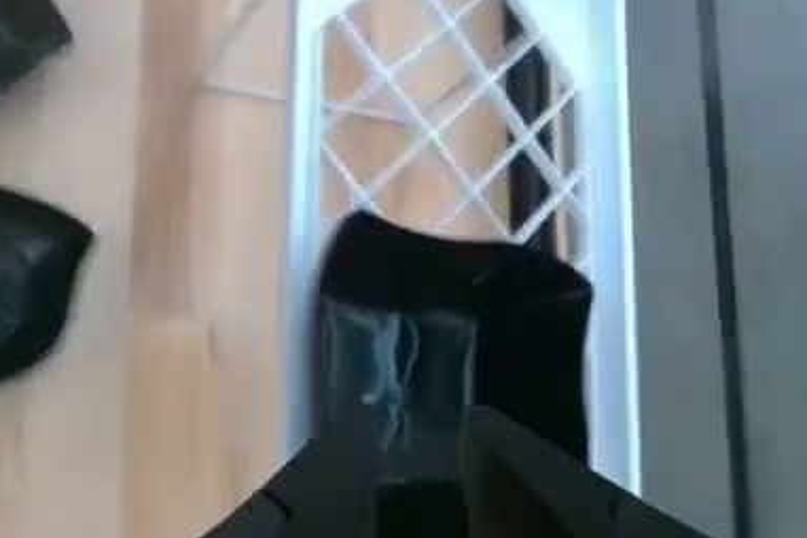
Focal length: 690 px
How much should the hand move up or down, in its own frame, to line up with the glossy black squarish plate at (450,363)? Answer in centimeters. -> The TCP, moving up or down in the tool frame to center on the glossy black squarish plate at (450,363), needs to go 2.6cm down.
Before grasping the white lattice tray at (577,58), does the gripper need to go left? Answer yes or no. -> no
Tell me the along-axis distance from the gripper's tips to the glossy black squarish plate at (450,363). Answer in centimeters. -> Roughly 8.3cm ahead of the tips.
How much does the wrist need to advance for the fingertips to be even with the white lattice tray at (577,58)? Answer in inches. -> That'd be 6.9in.
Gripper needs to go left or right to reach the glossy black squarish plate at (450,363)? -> It's right for the glossy black squarish plate at (450,363).
